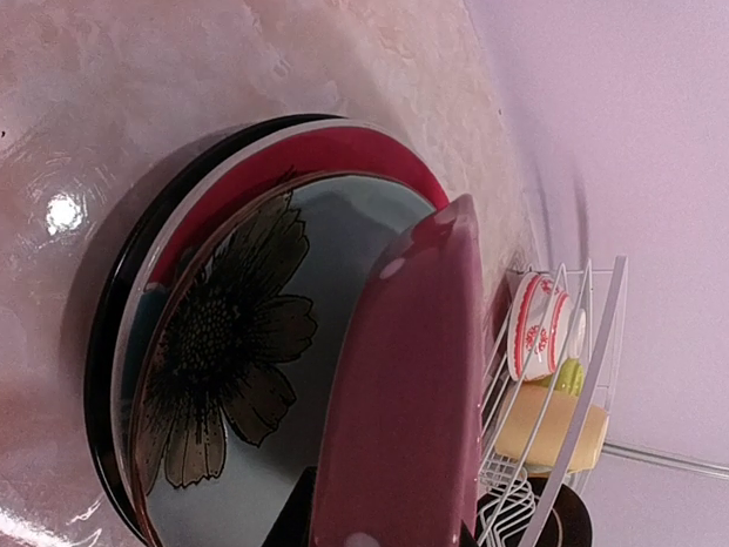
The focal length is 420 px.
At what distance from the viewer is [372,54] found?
213 mm

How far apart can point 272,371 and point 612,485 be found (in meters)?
1.060

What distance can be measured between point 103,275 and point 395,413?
0.113 metres

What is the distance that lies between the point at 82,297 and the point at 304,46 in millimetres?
146

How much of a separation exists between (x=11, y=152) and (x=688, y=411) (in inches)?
36.97

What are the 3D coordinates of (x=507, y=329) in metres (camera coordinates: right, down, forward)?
(0.136, 0.053, 0.376)

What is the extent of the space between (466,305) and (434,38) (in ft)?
0.838

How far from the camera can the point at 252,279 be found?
0.432 ft

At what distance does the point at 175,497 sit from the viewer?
0.354 ft

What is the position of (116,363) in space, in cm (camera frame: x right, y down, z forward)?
(-6.7, 2.4, 9.7)

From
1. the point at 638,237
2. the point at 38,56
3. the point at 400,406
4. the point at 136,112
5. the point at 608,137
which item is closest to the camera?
the point at 400,406

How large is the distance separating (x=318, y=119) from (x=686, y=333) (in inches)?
23.47

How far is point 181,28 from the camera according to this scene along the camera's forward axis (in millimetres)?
130

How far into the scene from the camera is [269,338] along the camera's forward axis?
0.471 ft

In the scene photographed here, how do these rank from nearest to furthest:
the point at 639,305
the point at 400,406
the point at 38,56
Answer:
the point at 400,406
the point at 38,56
the point at 639,305

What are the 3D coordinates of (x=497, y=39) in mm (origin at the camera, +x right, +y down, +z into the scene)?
(124, -218, 331)

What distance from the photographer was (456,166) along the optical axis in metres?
0.296

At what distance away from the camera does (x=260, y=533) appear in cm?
14.7

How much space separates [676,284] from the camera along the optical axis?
422 millimetres

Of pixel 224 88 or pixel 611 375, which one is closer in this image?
pixel 224 88

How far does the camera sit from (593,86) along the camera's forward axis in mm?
314

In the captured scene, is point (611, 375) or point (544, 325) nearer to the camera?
point (544, 325)

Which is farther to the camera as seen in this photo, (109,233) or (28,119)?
(109,233)
